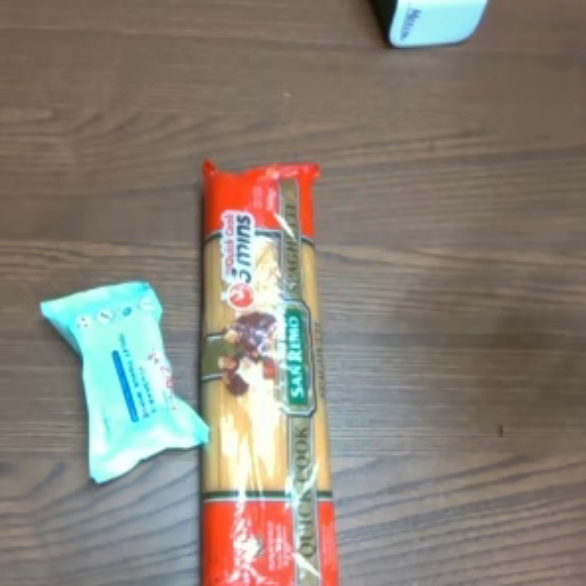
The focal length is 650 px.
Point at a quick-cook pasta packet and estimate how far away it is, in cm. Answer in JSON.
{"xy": [270, 527], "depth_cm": 38.7}
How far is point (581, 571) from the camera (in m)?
0.430
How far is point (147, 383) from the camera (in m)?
0.410
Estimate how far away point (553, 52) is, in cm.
62.4
